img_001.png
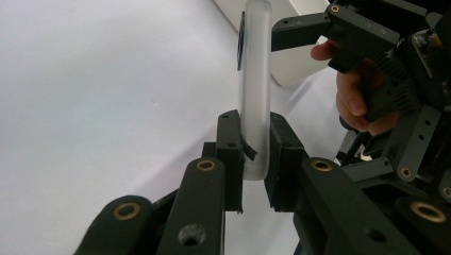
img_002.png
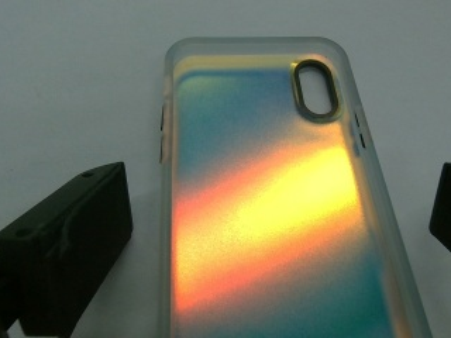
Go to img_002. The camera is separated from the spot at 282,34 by 15 centimetres.
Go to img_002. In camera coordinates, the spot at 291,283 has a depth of 9 centimetres.
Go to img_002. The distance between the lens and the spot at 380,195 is 11 centimetres.
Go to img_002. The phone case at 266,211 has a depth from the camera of 10 centimetres.
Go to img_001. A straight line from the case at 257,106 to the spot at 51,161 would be 18 centimetres long.
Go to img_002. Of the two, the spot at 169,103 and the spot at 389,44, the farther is the spot at 389,44.
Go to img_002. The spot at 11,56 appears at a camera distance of 13 centimetres.
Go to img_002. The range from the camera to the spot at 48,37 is 14 centimetres.
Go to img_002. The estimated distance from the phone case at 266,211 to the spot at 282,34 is 9 centimetres.
